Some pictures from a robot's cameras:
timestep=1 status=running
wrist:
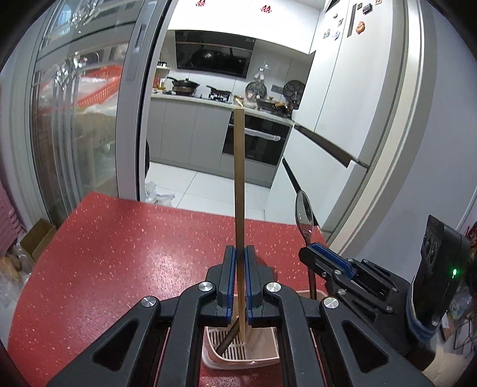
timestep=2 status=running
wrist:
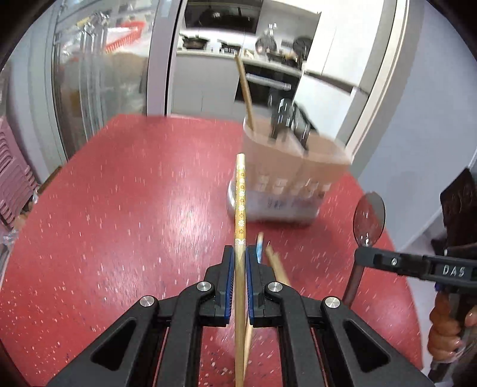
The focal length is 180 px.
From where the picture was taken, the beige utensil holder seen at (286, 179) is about 22.3 cm away.
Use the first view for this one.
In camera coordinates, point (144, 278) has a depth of 29.4 cm.
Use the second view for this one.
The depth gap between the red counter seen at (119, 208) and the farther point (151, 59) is 13.7 cm.
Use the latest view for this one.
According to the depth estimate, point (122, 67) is 45.2 cm from the camera.
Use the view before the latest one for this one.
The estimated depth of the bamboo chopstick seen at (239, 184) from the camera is 10.4 cm.
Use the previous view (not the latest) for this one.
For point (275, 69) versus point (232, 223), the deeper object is point (275, 69).
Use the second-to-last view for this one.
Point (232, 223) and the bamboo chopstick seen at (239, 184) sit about 40.9 cm from each other.
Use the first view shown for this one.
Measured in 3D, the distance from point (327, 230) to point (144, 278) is 60.3 cm.
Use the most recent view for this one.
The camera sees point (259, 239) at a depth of 25.5 cm.
